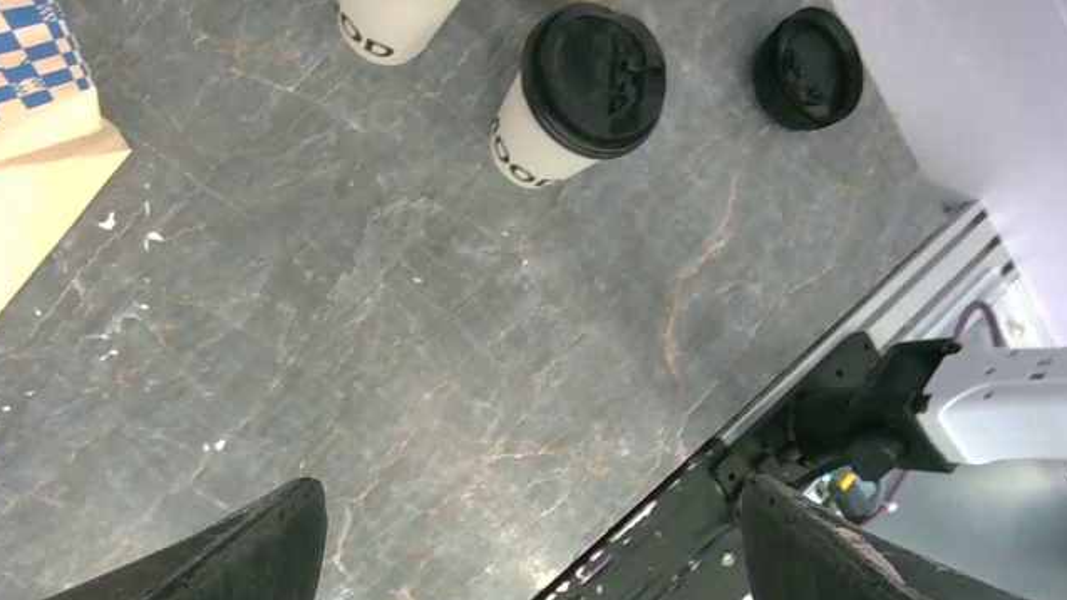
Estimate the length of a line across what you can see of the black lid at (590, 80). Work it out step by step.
Physical span ≈ 8.4 cm
Edges: (524, 64), (662, 98)
Span in pixels = √((662 − 524)² + (98 − 64)²) = 142 px
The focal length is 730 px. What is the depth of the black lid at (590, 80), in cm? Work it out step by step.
Distance from the camera = focal length × physical span / span in pixels = 730 × 8.4 / 142 = 43.2 cm
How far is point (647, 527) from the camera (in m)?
0.544
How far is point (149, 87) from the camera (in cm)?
42.9
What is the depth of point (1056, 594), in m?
0.712
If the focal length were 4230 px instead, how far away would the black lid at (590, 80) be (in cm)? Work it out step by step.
Distance from the camera = focal length × physical span / span in pixels = 4230 × 8.4 / 142 = 250.2 cm
